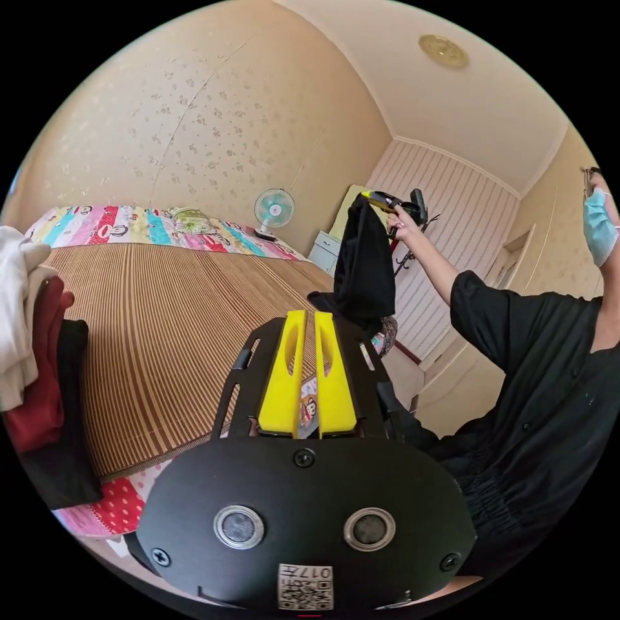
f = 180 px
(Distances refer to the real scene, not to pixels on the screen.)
Q: If I drew a straight line from point (152, 304) to point (179, 216), how long would it be? No need to be exact.
A: 0.9 metres
Q: Out of point (403, 310) and point (152, 304), which is closer in?
A: point (152, 304)
Q: What's the camera depth reading for point (382, 174)? No need to be exact.
A: 2.2 metres
